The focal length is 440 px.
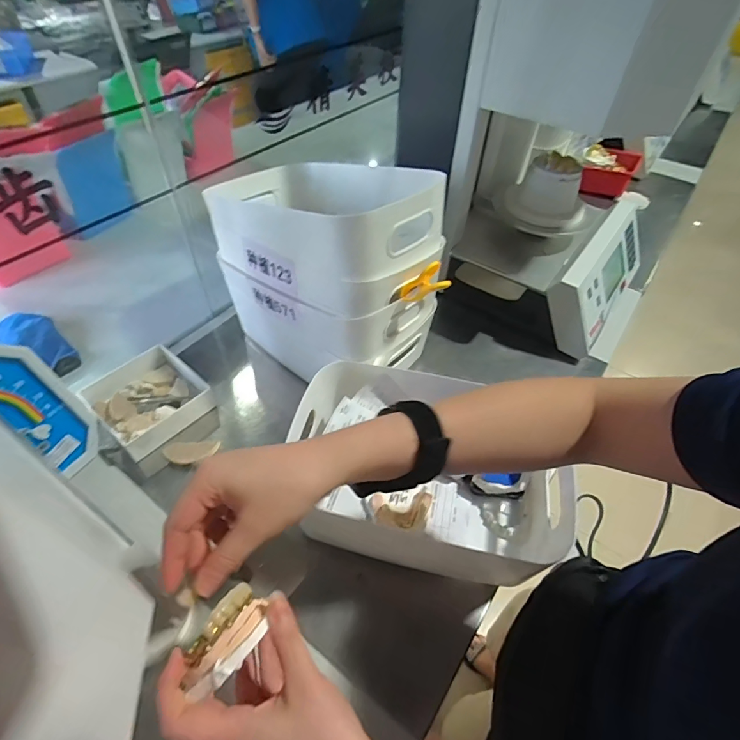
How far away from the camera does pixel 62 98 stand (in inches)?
65.70

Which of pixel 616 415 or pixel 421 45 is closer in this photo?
pixel 616 415

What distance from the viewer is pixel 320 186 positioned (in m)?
0.707

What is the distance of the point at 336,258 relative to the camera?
469mm

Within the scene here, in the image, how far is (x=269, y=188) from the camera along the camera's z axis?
68.0 cm

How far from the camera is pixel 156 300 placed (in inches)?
30.38

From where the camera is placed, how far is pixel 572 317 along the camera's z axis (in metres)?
0.681

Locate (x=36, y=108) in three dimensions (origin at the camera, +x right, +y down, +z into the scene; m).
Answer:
(-1.291, -1.012, 1.682)

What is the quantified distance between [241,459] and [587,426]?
0.243 m

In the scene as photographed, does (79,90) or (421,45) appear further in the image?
(79,90)

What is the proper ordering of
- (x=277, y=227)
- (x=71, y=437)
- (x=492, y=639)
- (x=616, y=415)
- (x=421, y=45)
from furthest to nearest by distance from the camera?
(x=492, y=639) > (x=421, y=45) > (x=71, y=437) > (x=277, y=227) > (x=616, y=415)

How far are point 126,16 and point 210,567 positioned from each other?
2.712 m

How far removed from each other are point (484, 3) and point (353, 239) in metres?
0.356

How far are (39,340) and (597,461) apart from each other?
0.793m

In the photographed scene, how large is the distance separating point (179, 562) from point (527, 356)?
61.5 cm

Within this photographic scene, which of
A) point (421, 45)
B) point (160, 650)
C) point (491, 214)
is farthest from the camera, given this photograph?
point (491, 214)

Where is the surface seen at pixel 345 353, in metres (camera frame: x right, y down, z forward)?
(-0.031, -0.021, 0.555)

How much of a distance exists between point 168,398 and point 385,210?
41.9 cm

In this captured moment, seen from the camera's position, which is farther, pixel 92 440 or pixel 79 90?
pixel 79 90

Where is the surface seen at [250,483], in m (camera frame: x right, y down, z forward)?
(-0.073, 0.069, 0.265)

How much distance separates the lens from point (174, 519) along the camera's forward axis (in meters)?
0.263

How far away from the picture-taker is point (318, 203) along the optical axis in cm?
73.5

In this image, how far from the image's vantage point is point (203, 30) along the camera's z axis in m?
2.192
